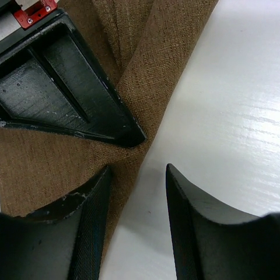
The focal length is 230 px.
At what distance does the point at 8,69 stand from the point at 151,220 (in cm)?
12.8

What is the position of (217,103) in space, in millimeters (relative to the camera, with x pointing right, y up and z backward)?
(51, 24, -150)

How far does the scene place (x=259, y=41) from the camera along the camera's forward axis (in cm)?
14.3

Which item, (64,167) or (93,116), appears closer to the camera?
(93,116)

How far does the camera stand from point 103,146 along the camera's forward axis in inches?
6.26

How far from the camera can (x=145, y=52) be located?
0.16 metres

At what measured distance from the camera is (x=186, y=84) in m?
0.16

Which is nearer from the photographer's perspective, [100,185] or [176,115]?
[100,185]

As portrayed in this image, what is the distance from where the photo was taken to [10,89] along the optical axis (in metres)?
0.12

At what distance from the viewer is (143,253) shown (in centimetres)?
16.4

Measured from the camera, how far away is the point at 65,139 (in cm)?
19.2

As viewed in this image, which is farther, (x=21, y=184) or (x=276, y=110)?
(x=21, y=184)

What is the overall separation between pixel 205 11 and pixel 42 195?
191 mm

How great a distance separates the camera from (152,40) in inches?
6.24

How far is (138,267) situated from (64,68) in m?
0.14

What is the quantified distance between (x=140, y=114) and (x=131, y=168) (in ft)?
0.13

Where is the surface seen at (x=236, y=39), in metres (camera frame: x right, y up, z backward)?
(0.062, 0.065, -0.148)

